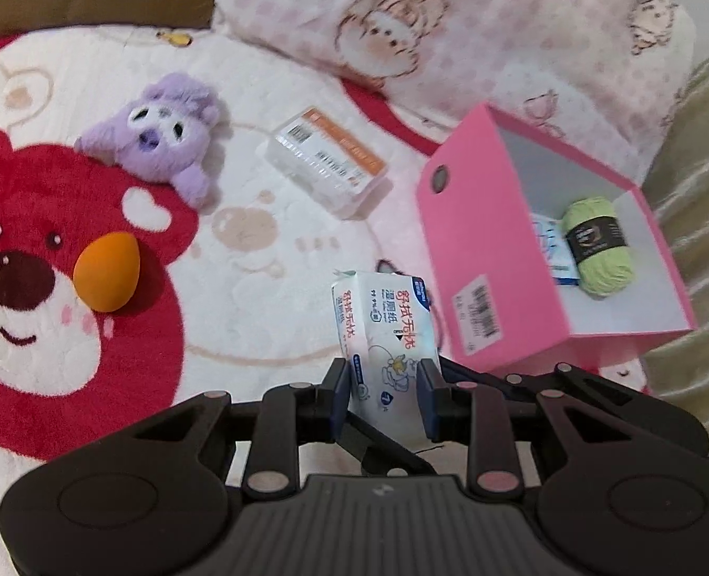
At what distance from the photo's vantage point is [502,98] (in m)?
0.38

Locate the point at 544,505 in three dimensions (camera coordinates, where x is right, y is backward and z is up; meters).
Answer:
(0.030, -0.051, -0.035)

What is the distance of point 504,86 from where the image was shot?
1.234 ft

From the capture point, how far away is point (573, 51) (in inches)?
13.69

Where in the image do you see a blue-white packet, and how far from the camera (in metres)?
[554,247], 0.386 metres

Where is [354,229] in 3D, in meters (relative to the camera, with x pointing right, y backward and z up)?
(0.000, -0.310, 0.046)

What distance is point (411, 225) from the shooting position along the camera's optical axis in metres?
0.34

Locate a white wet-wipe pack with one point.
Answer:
(384,330)

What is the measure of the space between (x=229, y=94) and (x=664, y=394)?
0.85 meters

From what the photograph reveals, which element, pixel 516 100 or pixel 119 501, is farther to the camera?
pixel 516 100

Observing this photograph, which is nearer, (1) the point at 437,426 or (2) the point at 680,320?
(1) the point at 437,426

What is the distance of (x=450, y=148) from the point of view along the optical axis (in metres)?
0.31

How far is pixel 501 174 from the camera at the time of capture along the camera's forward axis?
253 millimetres

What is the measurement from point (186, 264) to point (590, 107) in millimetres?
479

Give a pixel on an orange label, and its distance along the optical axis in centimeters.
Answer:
(328,168), 28.5 centimeters

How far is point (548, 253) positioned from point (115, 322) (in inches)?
15.52

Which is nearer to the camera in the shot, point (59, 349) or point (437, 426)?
point (437, 426)

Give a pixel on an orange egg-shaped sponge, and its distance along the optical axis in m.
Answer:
[108, 270], 0.185 m

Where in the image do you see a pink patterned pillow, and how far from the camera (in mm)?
(481, 31), 342 mm

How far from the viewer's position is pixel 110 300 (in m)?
0.19

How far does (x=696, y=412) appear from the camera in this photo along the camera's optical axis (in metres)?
0.51

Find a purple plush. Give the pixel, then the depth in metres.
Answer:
(165, 131), 0.230 metres

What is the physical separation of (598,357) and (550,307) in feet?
0.42
